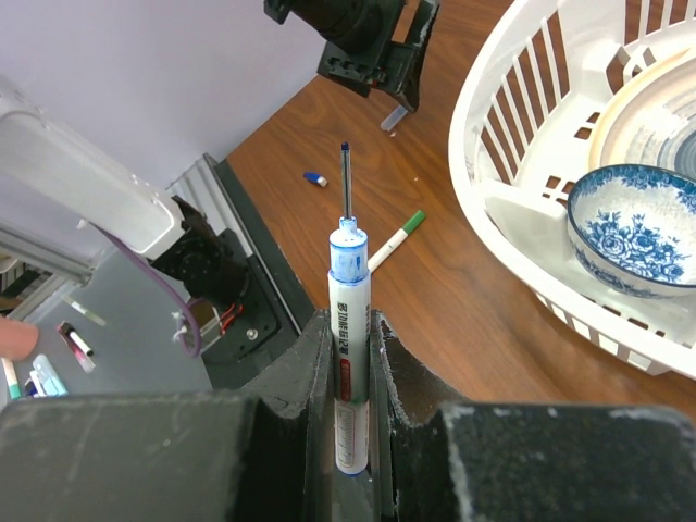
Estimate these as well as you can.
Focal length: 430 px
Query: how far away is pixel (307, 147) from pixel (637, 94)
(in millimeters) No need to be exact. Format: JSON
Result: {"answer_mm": 423}
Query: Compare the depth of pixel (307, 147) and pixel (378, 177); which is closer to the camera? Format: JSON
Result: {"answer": "pixel (378, 177)"}
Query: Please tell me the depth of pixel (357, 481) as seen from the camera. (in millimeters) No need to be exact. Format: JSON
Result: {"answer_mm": 409}
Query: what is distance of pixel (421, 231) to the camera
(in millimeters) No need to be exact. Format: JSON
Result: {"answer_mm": 496}
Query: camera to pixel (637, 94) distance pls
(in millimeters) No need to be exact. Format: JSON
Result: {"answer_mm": 374}
